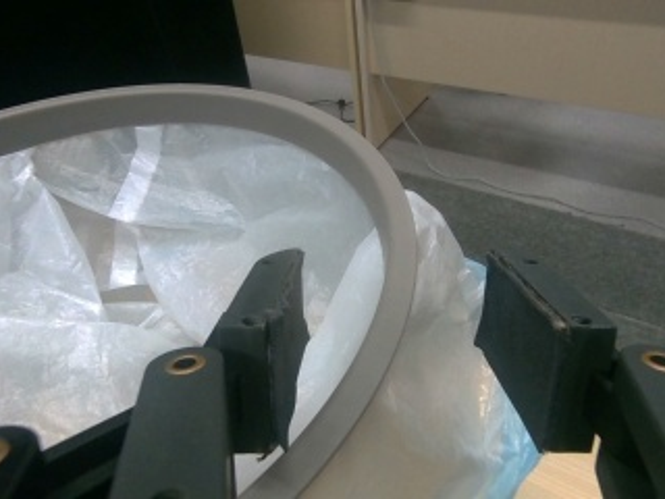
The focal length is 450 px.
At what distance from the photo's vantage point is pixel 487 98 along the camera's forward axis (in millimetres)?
2014

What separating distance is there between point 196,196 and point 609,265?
4.394 feet

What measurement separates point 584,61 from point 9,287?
139.7cm

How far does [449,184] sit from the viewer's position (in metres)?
1.59

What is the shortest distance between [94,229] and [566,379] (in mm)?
210

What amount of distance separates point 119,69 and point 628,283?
1.48m

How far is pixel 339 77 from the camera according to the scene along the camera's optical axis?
2.26m

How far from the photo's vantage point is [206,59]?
1345 mm

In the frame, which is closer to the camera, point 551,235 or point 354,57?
point 551,235

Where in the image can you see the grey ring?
(385, 250)

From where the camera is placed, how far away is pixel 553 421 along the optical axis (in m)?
0.07

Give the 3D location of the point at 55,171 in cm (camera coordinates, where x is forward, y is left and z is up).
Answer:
(21.0, 12.6, 3.5)

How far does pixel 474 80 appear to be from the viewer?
1396 millimetres

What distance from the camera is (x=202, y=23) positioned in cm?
129.2

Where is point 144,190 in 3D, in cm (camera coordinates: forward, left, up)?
(21.8, 8.9, 2.8)

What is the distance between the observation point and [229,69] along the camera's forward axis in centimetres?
140.5

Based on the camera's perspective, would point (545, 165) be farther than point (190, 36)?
Yes

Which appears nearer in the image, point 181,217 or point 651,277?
point 181,217
